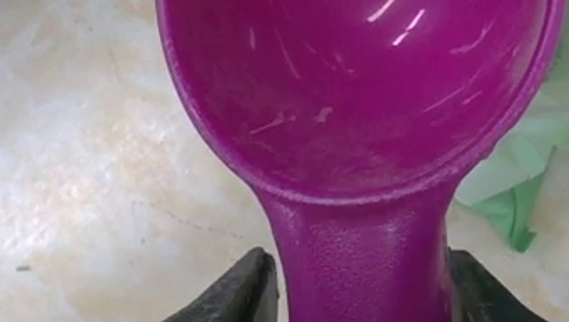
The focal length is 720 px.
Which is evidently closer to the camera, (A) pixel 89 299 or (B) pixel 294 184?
(B) pixel 294 184

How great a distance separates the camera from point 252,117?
120 mm

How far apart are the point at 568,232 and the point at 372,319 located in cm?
27.7

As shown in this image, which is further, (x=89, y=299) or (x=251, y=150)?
(x=89, y=299)

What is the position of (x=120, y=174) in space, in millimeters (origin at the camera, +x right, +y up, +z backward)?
(-85, -7, -398)

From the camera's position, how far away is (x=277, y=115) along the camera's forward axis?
0.396 feet

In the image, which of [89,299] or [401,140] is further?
[89,299]

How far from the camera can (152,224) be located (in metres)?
0.389

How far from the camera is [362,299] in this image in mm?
117

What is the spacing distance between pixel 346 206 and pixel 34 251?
0.316 m

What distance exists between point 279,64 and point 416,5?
0.082 ft

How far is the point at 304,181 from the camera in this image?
11.3 cm

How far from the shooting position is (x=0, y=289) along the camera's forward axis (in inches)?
15.32

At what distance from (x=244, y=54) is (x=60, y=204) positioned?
0.299 meters

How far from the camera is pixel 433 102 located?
117 mm

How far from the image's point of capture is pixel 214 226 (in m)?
0.384

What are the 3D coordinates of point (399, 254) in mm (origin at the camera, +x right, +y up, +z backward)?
(19, -15, -116)

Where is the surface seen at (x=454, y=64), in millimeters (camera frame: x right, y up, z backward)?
(28, 16, -118)

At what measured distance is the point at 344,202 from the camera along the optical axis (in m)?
0.111

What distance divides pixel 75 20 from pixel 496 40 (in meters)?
0.352

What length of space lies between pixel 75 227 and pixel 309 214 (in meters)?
0.301
